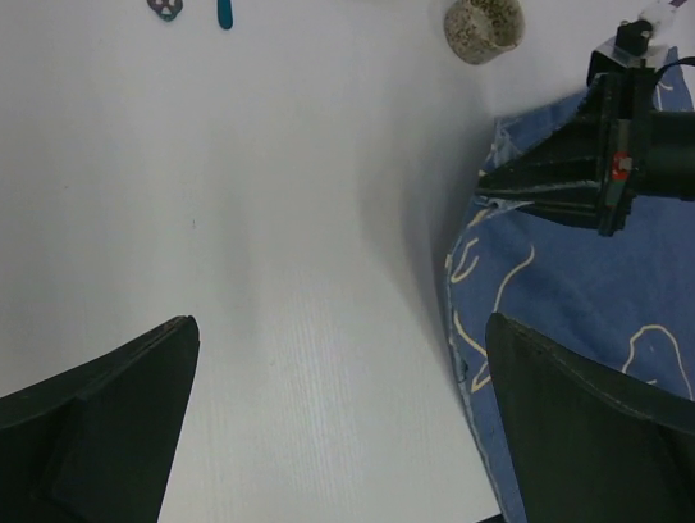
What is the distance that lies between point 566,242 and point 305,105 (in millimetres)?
308

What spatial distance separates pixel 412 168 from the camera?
0.450 m

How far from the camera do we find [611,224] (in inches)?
13.73

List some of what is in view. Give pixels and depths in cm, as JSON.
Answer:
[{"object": "small pale cup", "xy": [484, 21], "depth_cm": 51.0}]

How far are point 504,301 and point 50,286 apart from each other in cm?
37.9

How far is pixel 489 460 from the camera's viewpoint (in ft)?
1.471

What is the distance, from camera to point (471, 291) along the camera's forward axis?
1.514 feet

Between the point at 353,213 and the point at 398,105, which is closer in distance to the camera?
the point at 353,213

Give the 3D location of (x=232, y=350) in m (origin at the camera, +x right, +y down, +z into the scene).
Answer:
(-0.083, 0.064, 0.358)

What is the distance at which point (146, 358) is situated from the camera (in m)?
0.110

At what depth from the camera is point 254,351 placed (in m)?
0.364

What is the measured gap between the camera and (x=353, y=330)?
40.4 cm

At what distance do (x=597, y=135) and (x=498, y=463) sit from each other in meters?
0.292

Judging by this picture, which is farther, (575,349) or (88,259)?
(575,349)

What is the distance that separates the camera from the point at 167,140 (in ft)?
1.168

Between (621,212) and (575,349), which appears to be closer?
(621,212)

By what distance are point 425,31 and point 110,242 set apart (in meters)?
0.346

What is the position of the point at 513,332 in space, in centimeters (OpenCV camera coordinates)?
(4.2, 1.8, 12.6)
